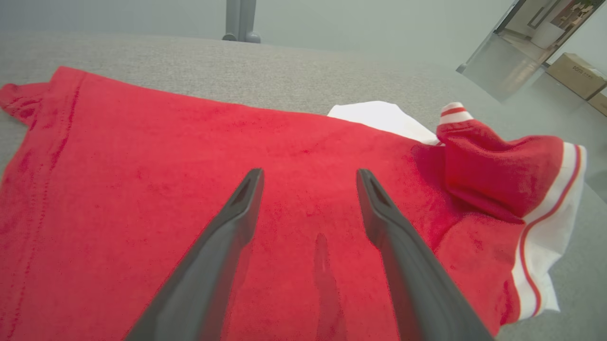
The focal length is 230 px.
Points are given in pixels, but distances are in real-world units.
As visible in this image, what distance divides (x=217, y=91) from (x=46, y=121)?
119 millimetres

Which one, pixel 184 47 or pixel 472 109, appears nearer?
pixel 184 47

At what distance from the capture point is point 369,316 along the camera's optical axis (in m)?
0.128

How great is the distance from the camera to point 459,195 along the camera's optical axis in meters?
0.178

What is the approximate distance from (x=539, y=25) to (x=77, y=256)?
5.113 metres

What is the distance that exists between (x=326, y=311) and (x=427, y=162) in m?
0.151

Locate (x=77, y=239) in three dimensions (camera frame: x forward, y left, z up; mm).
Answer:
(107, 111, -38)

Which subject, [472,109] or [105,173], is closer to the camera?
[105,173]

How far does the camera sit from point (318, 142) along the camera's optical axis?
192mm

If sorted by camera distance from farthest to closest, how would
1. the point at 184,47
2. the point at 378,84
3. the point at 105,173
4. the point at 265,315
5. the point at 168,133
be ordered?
the point at 378,84 > the point at 184,47 > the point at 168,133 > the point at 105,173 > the point at 265,315

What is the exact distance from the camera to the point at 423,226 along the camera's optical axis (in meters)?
0.168

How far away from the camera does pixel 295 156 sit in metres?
0.180

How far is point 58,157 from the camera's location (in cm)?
12.7

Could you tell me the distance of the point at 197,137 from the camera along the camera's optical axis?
6.56 inches

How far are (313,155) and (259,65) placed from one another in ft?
0.489

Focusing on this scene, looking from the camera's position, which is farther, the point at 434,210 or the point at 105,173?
the point at 434,210

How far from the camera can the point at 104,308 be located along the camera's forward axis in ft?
0.317

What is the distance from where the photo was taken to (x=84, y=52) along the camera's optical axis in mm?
205

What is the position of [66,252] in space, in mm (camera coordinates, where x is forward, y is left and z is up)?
(103, 113, -43)

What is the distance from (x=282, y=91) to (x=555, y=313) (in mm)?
315

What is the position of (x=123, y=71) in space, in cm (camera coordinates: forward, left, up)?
(19.9, 16.0, 8.1)

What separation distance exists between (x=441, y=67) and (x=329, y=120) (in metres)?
0.441

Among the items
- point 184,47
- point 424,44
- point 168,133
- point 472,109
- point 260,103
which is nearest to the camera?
point 168,133
